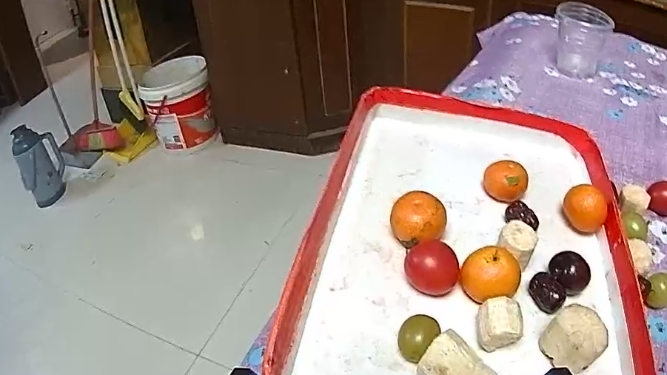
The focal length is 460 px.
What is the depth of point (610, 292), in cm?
28.7
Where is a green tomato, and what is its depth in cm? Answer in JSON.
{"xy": [634, 223], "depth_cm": 31.2}
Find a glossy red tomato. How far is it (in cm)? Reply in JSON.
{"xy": [432, 266], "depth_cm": 26.2}
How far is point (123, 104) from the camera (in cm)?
174.9
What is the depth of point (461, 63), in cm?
141.8
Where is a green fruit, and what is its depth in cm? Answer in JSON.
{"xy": [420, 330], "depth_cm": 23.6}
